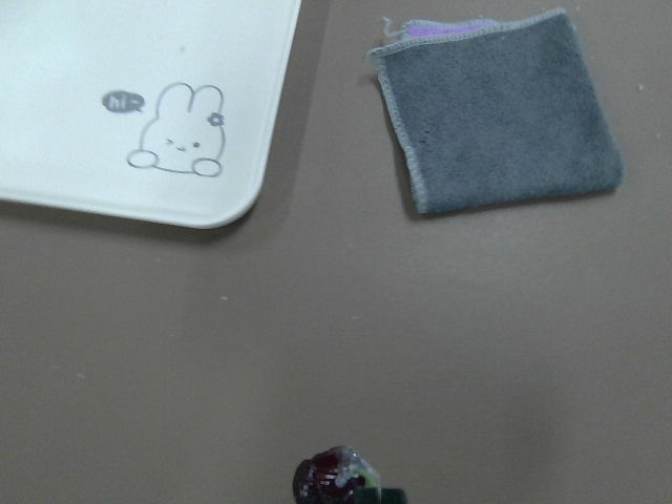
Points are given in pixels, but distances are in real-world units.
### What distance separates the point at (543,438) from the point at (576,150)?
16.3cm.

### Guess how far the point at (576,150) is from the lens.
28.5cm.

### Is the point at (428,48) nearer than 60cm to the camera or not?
Yep.

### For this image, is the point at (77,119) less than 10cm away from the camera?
Nope.

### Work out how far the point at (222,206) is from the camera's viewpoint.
29.1cm.

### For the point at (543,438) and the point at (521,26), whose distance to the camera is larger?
The point at (521,26).

